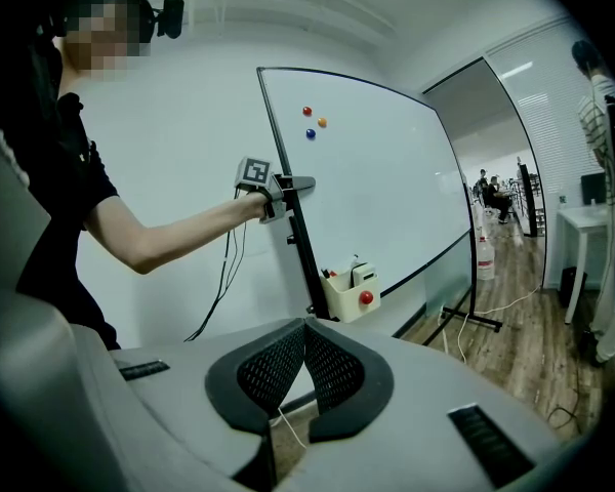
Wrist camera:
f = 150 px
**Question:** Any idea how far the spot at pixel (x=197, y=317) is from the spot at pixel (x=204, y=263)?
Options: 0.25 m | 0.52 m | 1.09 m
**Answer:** 0.25 m

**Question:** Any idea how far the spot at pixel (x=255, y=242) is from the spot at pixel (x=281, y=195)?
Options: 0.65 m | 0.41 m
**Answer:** 0.41 m

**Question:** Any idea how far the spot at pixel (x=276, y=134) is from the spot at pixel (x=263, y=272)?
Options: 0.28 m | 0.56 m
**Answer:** 0.56 m

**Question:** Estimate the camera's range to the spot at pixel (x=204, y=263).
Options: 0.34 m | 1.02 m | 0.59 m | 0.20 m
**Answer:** 0.59 m

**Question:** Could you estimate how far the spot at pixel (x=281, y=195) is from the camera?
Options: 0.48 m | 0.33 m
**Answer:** 0.33 m

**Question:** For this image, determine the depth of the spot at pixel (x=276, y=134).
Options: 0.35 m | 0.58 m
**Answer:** 0.35 m

